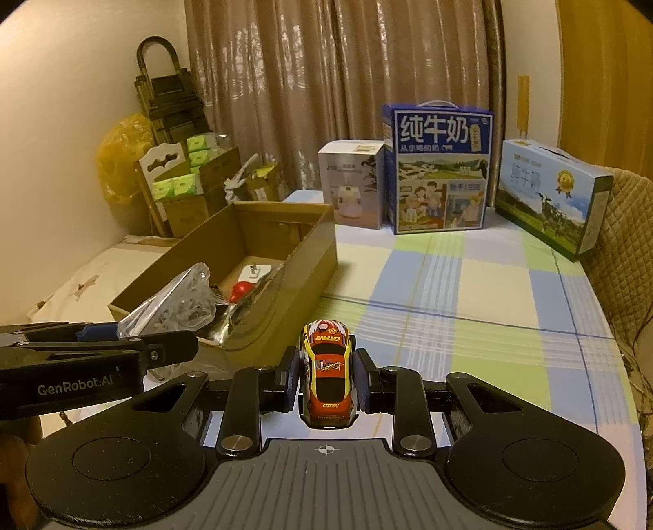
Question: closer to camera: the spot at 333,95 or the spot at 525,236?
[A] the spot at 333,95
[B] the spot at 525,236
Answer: [B] the spot at 525,236

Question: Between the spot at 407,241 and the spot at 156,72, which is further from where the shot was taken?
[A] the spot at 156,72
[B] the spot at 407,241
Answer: [A] the spot at 156,72

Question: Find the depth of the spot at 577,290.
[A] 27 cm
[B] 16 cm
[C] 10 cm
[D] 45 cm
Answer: [D] 45 cm

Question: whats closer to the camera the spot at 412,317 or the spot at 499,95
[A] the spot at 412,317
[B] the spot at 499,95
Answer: [A] the spot at 412,317

